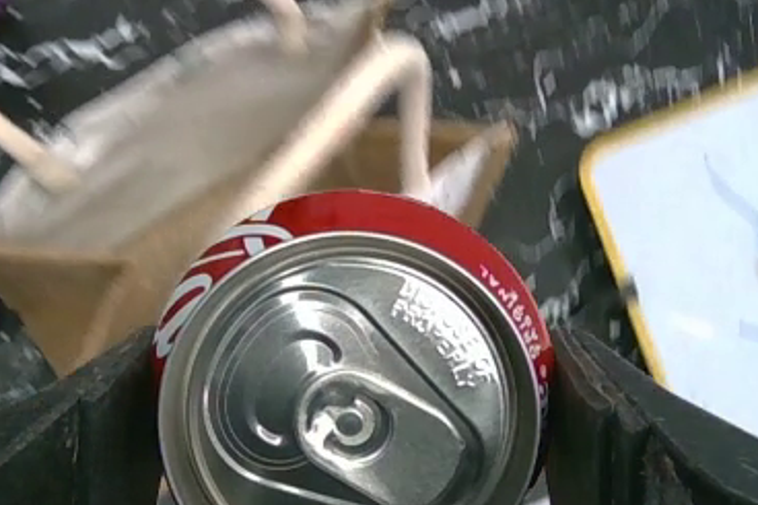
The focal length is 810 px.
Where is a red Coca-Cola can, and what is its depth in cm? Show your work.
Pixel: (353, 347)
Endpoints: (159, 397), (546, 397)
Span in the image = 546 − 159 = 387 px
Actual span ≈ 5.5 cm
Depth = focal length × actual span ÷ span in the image = 810 × 5.5 ÷ 387 = 11.5 cm
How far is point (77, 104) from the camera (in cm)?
47.2
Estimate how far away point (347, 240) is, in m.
0.115
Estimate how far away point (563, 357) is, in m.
0.126
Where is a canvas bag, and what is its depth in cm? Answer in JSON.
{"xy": [252, 118], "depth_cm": 36.8}
